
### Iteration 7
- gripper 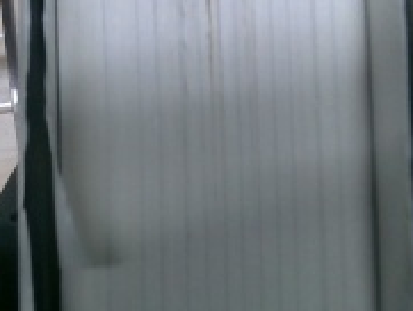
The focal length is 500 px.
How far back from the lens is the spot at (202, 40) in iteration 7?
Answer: About 6.3 centimetres.

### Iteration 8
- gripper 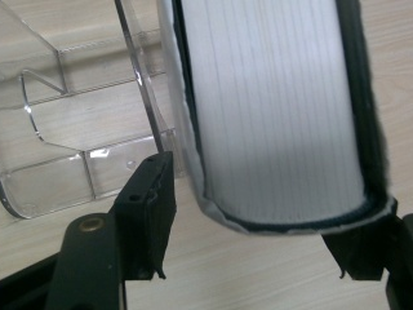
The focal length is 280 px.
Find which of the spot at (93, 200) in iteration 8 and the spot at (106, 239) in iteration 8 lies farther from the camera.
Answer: The spot at (93, 200) in iteration 8.
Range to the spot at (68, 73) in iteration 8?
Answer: About 25.8 centimetres.
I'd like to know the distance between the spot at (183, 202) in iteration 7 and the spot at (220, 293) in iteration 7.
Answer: About 1.3 centimetres.
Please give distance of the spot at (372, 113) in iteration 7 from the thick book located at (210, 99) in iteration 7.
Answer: About 2.0 centimetres.
